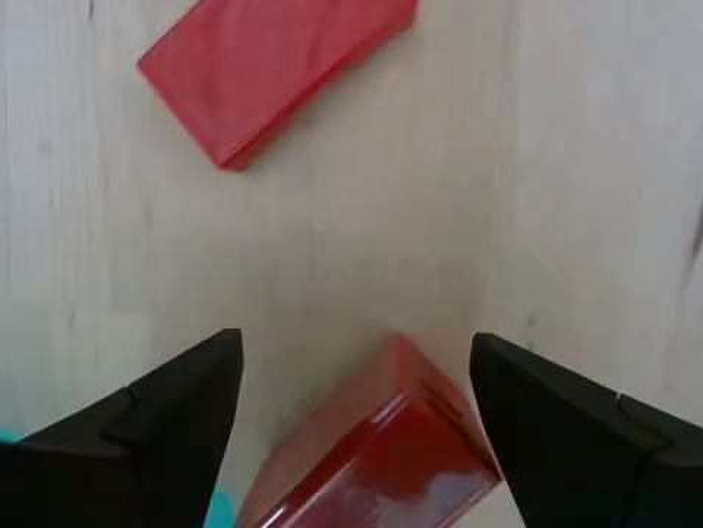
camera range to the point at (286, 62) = 11.0 cm
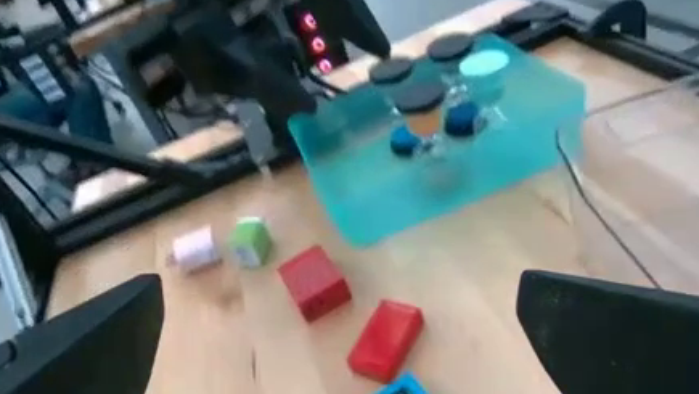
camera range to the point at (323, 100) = 64.0 cm
